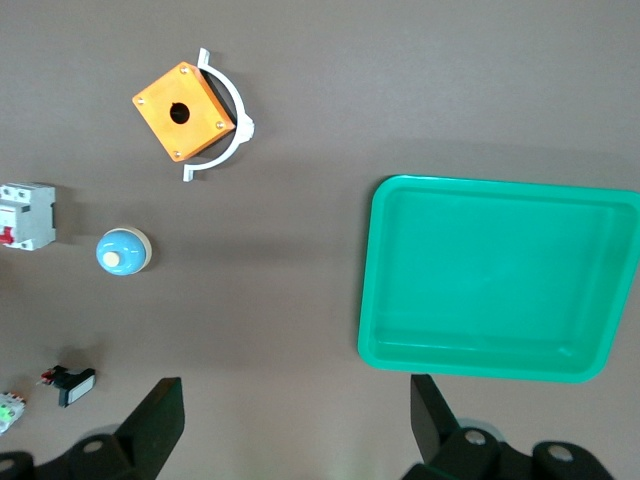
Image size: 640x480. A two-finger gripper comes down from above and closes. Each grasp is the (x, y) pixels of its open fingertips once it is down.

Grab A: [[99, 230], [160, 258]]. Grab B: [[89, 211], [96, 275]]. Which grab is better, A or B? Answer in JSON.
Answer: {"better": "A", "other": "misses"}

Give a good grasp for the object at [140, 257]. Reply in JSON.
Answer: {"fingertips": [[107, 222], [146, 275]]}

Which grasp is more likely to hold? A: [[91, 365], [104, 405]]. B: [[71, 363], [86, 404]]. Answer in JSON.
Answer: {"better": "B", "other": "misses"}

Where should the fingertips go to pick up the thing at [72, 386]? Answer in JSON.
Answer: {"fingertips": [[69, 363], [77, 404]]}

